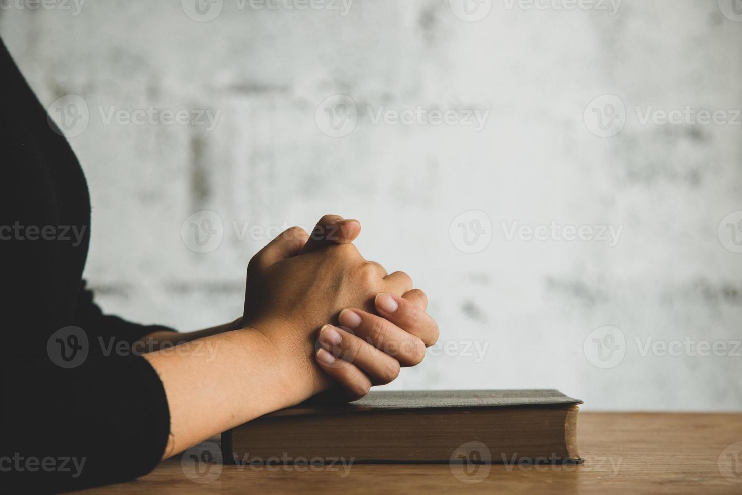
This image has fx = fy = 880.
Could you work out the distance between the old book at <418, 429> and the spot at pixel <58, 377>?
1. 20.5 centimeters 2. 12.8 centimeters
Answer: 1
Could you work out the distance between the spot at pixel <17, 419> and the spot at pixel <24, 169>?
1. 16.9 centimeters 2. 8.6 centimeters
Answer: 1
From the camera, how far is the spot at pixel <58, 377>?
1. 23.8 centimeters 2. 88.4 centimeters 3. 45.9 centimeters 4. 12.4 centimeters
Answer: 3
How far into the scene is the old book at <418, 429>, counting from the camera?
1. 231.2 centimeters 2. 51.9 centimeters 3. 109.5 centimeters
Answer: 2
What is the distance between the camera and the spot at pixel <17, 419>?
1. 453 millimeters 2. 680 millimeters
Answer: 1
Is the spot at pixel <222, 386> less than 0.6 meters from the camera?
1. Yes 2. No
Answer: 1
